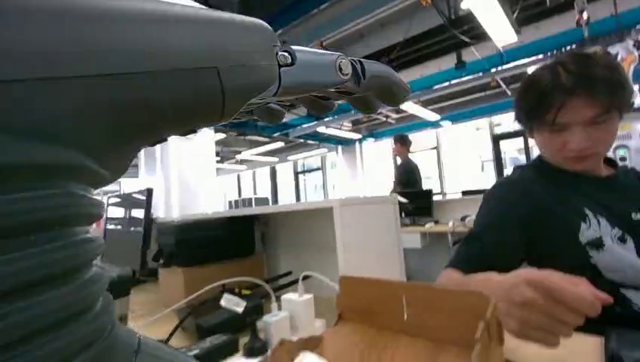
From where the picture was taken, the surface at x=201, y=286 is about 80.1 cm away.
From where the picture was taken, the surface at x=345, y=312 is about 42.5 cm away.
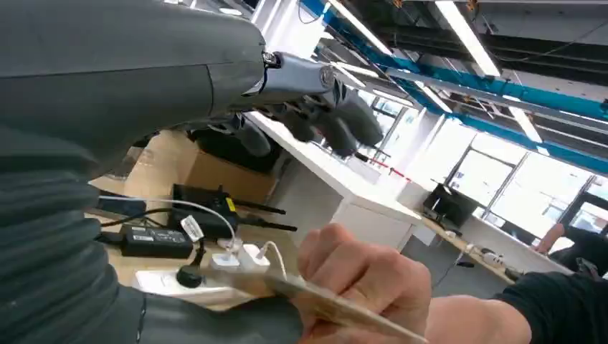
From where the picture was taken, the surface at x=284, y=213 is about 87.6 cm away.
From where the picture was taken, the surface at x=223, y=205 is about 67.0 cm away.
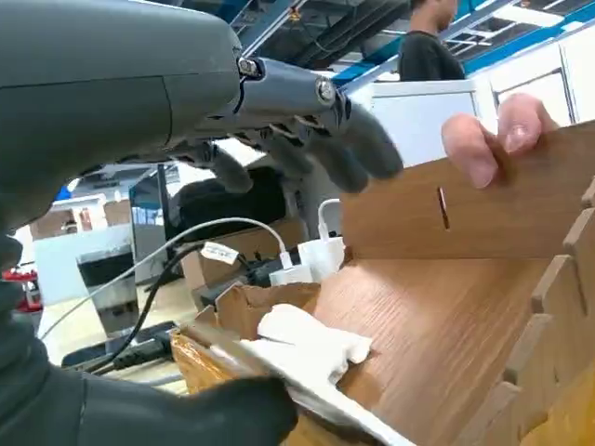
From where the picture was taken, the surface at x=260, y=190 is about 81.3 cm away.
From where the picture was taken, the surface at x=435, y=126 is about 50.1 cm away.
